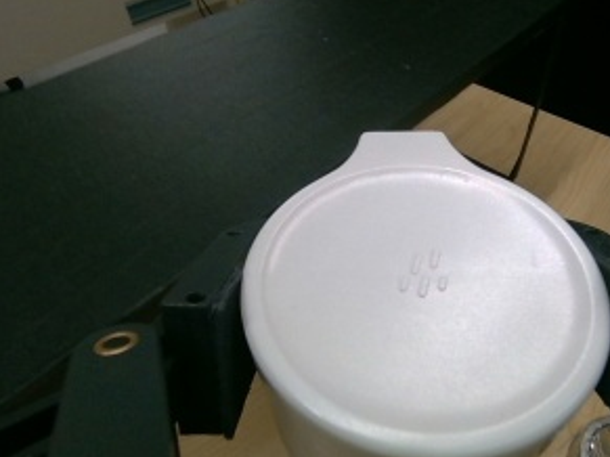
how far away is the container at x=426, y=317 from the camera in this shot
In mm, please. ~74 mm
how far away is the spot at x=292, y=101 from the camera in this shot
In mm, please. ~240 mm
how far away is the spot at x=143, y=168 from the camera in this shot
In mm, please. ~208 mm
how far away is the spot at x=512, y=315 from the camera in this shot
In mm, please. ~72 mm
how far away is the spot at x=294, y=315 from the camera in this shot
In mm, please. ~77 mm
how far away is the spot at x=487, y=284 from the camera in this shot
In mm, please. ~77 mm
Depth-wise, which is further back, the spot at x=143, y=307 or the spot at x=309, y=430? The spot at x=143, y=307
Distance between the container at x=426, y=317 and the spot at x=292, y=101 please
In mm, please. ~186 mm
